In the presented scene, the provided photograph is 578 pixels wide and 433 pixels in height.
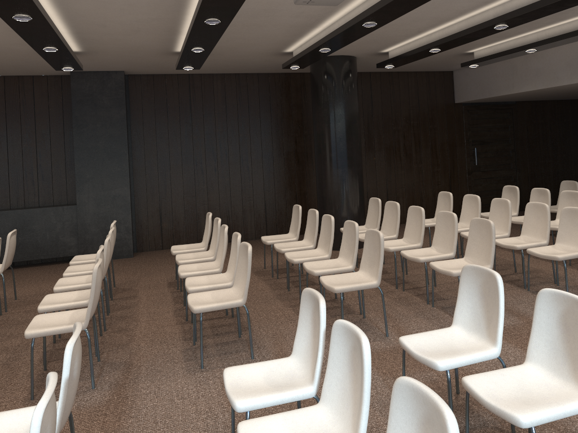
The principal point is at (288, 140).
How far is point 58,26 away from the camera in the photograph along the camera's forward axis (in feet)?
17.5

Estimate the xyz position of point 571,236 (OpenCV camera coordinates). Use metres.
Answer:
(3.07, 1.05, 5.37)

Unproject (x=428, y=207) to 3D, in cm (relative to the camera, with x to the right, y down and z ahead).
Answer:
(293, 142, 1038)

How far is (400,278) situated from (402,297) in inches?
30.3

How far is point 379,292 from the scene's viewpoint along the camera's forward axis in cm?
564

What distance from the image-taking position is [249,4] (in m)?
4.90

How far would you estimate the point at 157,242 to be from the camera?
8.82m

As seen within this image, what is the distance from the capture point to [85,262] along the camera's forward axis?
235 inches

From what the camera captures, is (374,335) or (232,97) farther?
(232,97)

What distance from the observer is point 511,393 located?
7.96ft

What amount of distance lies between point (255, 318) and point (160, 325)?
37.6 inches

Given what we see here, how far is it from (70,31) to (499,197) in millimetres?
9238

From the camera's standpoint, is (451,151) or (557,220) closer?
(557,220)

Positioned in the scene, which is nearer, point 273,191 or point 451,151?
point 273,191

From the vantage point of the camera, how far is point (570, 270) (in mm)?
6129

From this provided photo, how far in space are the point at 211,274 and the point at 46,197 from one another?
459 centimetres

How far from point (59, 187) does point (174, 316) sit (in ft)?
14.1

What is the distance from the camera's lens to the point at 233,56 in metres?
7.62

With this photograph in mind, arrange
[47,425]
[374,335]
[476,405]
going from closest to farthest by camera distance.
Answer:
1. [47,425]
2. [476,405]
3. [374,335]

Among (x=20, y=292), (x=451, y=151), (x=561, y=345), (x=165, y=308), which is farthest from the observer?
(x=451, y=151)

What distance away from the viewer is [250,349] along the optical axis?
13.3 ft

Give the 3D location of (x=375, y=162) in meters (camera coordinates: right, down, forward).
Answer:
(1.75, 0.46, 10.06)

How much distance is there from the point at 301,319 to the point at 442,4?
379 centimetres
